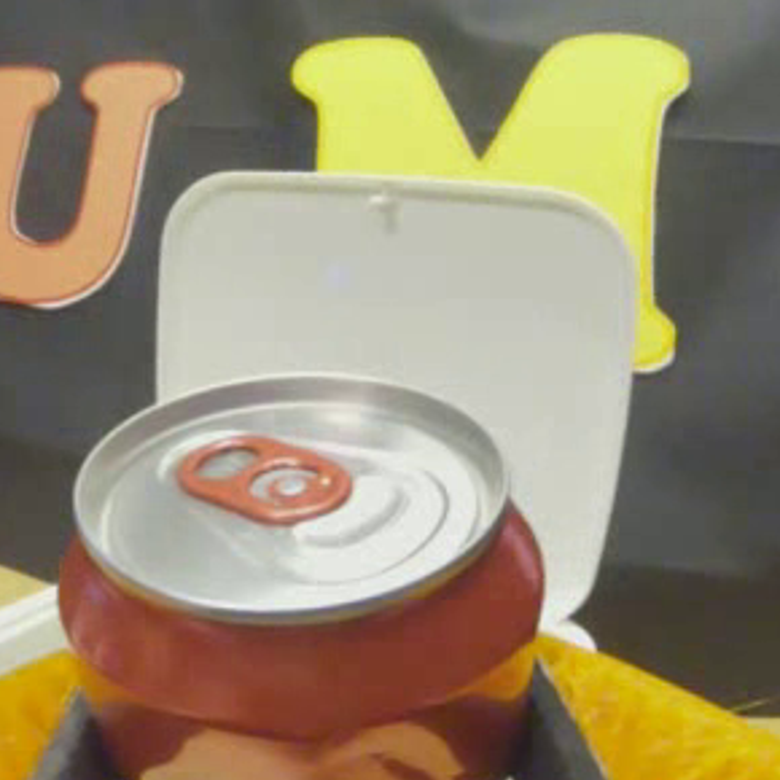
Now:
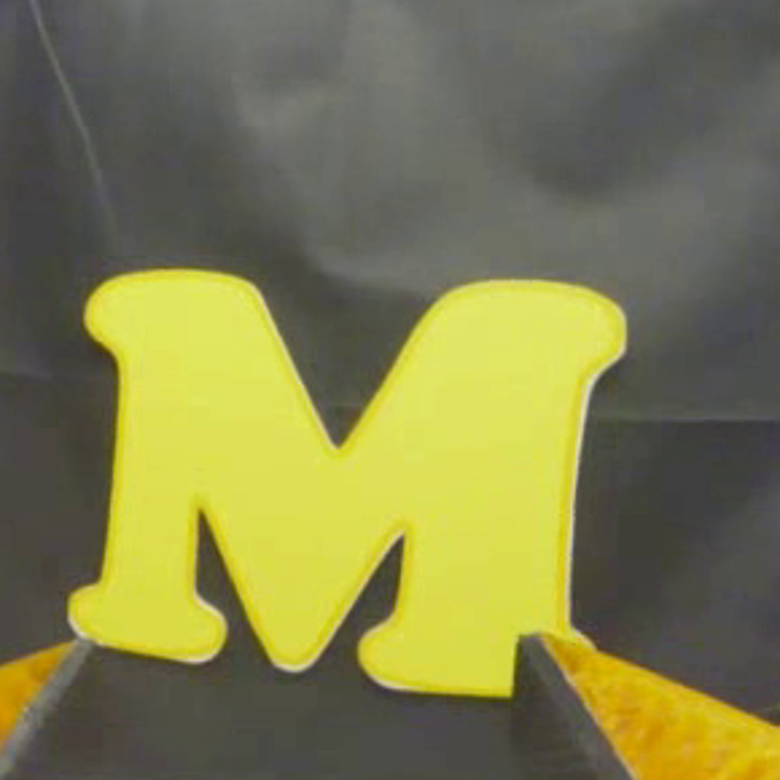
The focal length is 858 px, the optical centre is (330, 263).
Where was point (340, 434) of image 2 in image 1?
[480, 149]
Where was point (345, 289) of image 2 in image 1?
[482, 44]
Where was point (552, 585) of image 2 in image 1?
[640, 269]
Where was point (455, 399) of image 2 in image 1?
[563, 121]
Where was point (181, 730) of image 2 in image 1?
hidden
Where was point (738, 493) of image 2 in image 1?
out of view
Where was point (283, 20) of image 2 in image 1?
out of view
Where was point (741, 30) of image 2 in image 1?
out of view
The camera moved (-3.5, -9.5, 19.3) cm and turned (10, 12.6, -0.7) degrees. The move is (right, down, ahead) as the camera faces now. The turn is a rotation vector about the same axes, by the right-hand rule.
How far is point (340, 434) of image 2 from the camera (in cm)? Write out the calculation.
Match in image 1: (480, 149)
Lens distortion: too large to triangulate
Depth ≈ 50.6 cm
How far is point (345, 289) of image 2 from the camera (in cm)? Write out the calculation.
Match in image 1: (482, 44)
Lens distortion: too large to triangulate
Depth ≈ 52.5 cm
